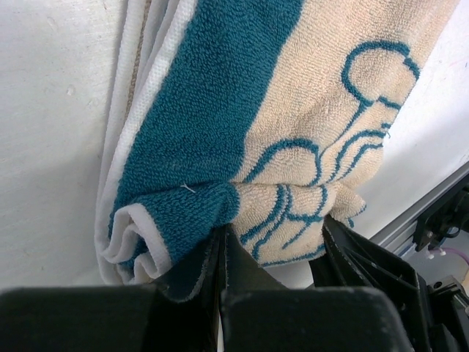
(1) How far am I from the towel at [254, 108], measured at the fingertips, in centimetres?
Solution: around 6.2 cm
